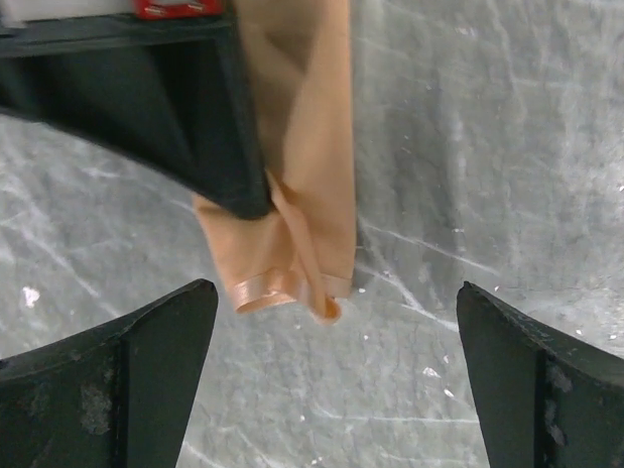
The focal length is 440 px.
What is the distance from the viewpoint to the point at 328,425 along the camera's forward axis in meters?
0.219

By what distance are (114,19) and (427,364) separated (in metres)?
0.172

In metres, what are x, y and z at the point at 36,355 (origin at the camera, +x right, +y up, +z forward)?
(-0.052, -0.023, 0.088)

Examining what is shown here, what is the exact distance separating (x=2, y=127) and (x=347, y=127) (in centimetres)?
18.1

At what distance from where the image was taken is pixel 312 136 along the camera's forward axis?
0.174 metres

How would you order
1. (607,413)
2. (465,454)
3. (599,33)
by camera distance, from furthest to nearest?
(465,454), (599,33), (607,413)

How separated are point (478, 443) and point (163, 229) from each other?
182 millimetres

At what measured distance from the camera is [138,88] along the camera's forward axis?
0.466ft

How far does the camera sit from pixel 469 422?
0.640ft

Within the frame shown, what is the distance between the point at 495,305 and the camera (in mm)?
111

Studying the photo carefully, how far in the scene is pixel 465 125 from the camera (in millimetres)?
164

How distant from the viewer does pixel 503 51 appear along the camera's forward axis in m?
0.154

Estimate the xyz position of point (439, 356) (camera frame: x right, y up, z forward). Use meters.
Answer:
(0.057, -0.055, 0.192)

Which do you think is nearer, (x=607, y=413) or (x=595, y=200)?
(x=607, y=413)

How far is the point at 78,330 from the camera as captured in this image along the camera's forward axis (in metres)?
0.254

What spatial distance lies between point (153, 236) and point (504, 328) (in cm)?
17.6

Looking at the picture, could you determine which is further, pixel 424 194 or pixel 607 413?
pixel 424 194

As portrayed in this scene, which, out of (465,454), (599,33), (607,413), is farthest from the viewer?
(465,454)

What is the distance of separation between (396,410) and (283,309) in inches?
2.86

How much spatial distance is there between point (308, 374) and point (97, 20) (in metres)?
0.168

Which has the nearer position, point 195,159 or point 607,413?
point 607,413

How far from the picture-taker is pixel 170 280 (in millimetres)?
226

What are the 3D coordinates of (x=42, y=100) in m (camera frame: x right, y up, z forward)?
(-0.080, 0.040, 0.136)
